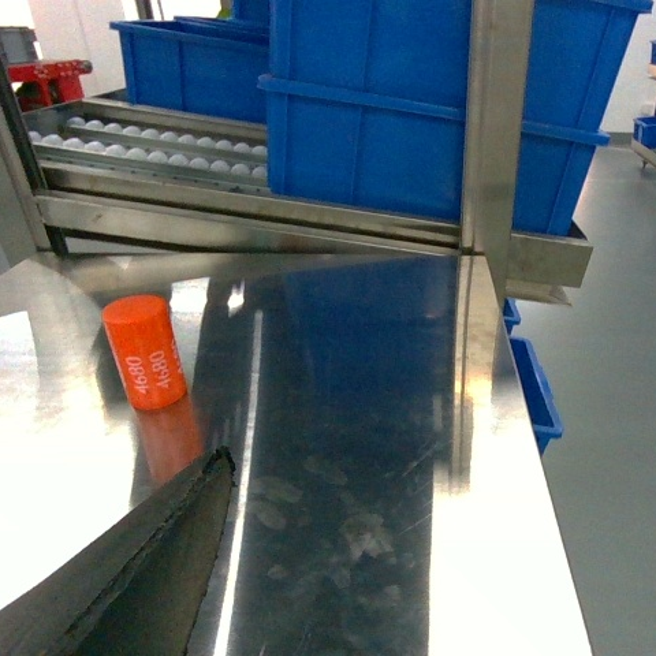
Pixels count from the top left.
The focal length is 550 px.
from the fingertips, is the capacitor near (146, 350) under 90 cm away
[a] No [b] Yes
b
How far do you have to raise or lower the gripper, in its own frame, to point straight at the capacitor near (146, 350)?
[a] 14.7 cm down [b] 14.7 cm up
a
